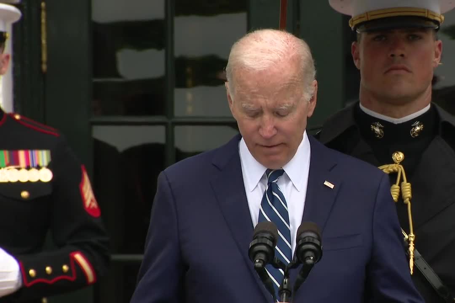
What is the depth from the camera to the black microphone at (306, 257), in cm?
1275.3
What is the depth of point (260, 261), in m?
12.76
